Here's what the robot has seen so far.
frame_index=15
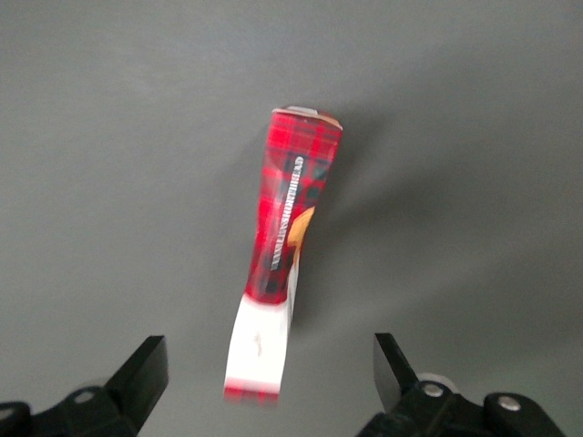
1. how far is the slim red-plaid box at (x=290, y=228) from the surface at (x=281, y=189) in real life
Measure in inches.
The distance is about 1.0 inches.
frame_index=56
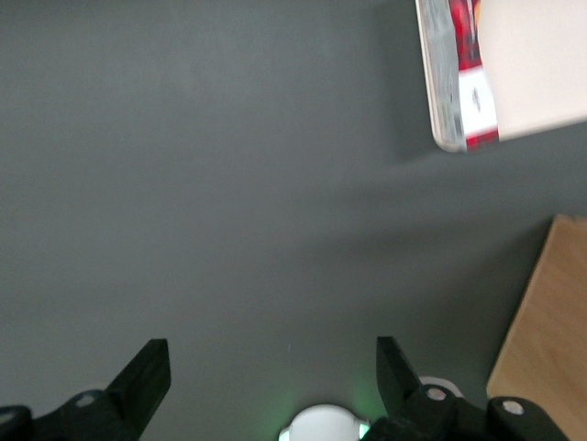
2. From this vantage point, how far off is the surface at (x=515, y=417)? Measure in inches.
Estimated at 3.6 inches.
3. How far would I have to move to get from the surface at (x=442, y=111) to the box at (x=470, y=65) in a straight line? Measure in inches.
It comes to 2.7 inches.
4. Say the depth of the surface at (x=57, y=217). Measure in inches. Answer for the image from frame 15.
The camera is 12.6 inches from the surface at (x=57, y=217).
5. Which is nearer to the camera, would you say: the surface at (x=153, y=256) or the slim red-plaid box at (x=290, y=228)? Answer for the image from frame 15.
It looks like the slim red-plaid box at (x=290, y=228) is nearer.
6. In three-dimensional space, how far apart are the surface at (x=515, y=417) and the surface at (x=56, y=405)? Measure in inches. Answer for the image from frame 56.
They're about 34.9 inches apart.
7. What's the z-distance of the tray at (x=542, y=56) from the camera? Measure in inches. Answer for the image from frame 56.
Maybe 19.5 inches.
